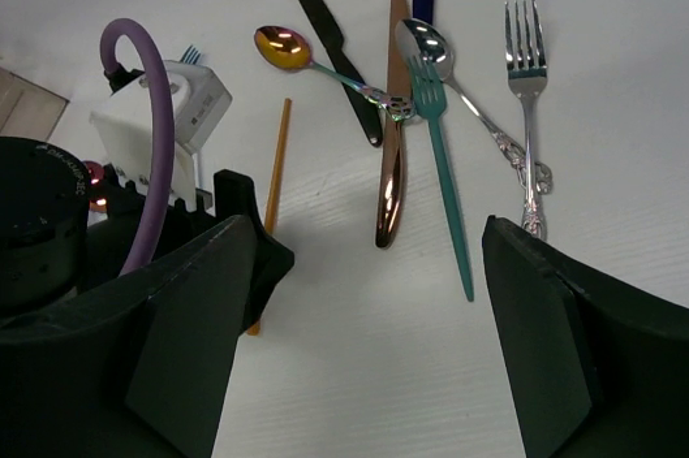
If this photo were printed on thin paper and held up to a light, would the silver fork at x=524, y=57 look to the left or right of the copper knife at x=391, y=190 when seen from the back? left
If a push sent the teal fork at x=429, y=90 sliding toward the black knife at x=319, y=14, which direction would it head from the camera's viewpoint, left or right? left
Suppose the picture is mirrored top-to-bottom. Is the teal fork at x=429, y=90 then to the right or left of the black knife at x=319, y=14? right
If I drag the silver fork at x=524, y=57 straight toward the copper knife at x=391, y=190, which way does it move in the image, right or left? left
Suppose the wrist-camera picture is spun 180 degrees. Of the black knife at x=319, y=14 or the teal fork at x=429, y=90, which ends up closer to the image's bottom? the black knife
